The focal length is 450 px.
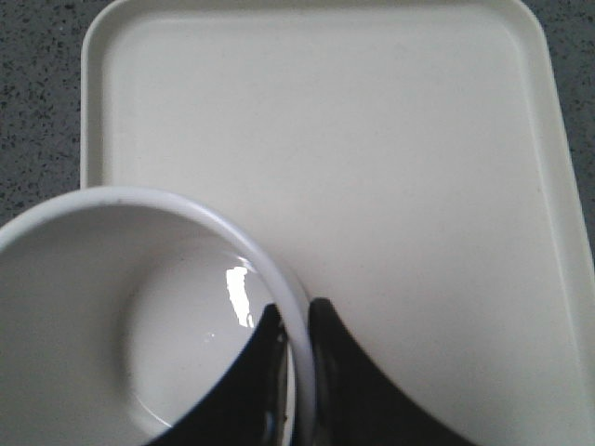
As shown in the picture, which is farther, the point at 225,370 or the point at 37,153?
the point at 37,153

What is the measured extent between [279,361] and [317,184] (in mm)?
132

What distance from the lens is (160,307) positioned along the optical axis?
157 millimetres

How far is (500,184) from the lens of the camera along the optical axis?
0.709 feet

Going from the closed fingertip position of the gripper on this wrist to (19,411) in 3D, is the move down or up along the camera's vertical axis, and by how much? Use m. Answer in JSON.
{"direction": "down", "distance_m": 0.020}

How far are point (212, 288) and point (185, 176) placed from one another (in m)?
0.068

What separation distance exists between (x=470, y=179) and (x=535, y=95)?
0.181 feet

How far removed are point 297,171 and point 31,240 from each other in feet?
0.396

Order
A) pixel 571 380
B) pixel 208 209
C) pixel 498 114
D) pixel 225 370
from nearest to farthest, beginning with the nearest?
pixel 208 209
pixel 225 370
pixel 571 380
pixel 498 114

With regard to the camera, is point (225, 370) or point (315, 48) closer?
point (225, 370)

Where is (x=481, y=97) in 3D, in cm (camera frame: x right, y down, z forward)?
(8.8, -5.7, 22.4)

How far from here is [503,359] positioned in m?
0.200

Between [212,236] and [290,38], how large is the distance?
11.9 centimetres

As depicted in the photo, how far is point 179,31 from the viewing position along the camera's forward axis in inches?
8.67

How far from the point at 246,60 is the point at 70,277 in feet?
0.438

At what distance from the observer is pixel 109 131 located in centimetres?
21.0

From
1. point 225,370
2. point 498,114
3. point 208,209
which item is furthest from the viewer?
point 498,114

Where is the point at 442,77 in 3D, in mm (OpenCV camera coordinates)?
(70, -67, 226)

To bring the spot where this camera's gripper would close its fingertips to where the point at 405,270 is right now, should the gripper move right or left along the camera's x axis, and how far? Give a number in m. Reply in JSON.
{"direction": "right", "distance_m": 0.047}

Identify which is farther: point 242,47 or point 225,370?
point 242,47

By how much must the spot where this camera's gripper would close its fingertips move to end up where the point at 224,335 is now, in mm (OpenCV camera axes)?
(-27, 11, 42)

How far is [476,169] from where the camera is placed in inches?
8.54

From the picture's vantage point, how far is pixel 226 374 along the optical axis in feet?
0.267

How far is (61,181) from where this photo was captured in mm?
205

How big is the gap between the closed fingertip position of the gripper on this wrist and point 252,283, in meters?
0.048

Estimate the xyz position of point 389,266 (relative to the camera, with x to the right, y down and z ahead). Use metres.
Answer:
(0.040, 0.024, 0.205)

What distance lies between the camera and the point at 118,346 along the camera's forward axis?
15.4cm
